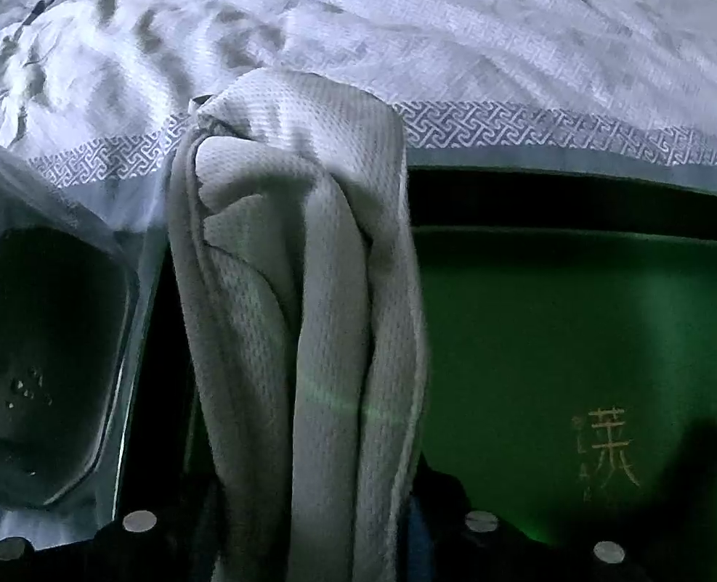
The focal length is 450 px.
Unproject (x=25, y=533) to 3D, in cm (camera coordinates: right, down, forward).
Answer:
(-12.5, 9.2, 11.7)

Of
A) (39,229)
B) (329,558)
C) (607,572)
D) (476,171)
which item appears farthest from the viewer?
(476,171)

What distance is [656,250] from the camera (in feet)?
0.548

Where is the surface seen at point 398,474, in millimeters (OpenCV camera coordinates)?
(9, 39, 90)

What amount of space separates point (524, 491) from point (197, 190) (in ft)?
0.438

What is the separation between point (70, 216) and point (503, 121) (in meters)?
0.192

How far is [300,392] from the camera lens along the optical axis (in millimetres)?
97

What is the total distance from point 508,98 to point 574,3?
0.177 meters

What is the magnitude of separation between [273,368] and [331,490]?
3.1 cm

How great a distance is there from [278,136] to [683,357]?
6.77 inches

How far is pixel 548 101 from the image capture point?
0.208m

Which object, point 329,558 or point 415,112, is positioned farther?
point 415,112

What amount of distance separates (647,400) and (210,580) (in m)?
0.154

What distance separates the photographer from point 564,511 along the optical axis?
12.2 cm

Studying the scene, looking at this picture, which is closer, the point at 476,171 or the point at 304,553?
the point at 304,553

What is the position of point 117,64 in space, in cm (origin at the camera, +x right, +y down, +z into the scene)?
(-15.6, -15.8, 24.2)

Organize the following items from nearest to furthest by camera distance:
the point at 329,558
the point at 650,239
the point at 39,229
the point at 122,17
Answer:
1. the point at 329,558
2. the point at 39,229
3. the point at 650,239
4. the point at 122,17

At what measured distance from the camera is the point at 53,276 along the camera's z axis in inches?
4.68

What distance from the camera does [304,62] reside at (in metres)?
0.231

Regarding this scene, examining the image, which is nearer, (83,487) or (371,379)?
(371,379)

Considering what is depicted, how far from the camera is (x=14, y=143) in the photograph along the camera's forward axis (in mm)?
216

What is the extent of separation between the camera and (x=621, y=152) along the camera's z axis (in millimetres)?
194

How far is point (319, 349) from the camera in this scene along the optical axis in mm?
98
